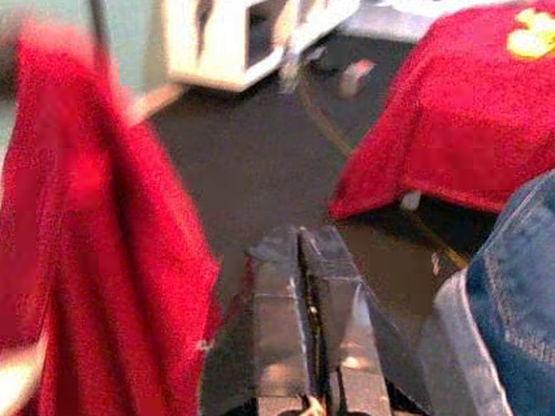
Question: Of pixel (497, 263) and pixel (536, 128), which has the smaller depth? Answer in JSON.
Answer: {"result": "pixel (497, 263)"}

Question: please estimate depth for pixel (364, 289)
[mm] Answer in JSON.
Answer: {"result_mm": 83}

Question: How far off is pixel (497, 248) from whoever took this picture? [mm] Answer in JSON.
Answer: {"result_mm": 322}

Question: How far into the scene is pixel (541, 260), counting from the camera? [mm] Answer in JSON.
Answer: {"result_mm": 300}

